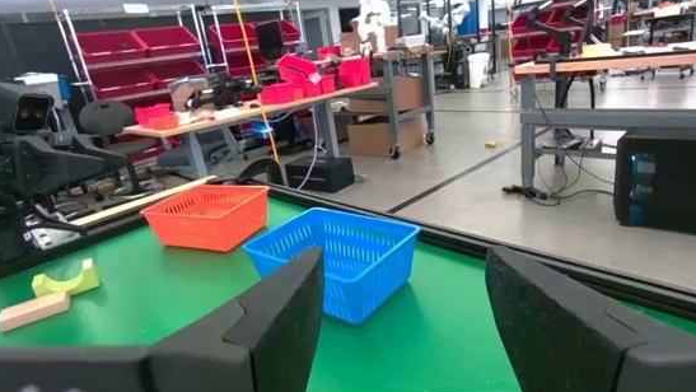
(1) Say how far pixel [420, 247] is from pixel [186, 130].
a) 451.3 cm b) 214.3 cm
Solution: b
(2) Looking at this photo, what's the depth of pixel [186, 130]?
a) 73.3 cm b) 41.1 cm c) 233.6 cm d) 130.9 cm
Solution: c
(3) Does pixel [354, 9] lie farther from the camera than pixel [34, 220]?
a) Yes b) No
Solution: a
(4) Report the depth value at pixel [340, 321].
a) 38.1 cm b) 18.0 cm c) 169.9 cm d) 80.4 cm
Solution: a
(5) ok so pixel [13, 158] and pixel [117, 139], which one is further away from the camera in this shot
a) pixel [117, 139] b) pixel [13, 158]
Solution: a
(6) I want to know how far pixel [420, 247] is from the camera.
a) 102.5 cm b) 48.7 cm c) 23.1 cm
Solution: b
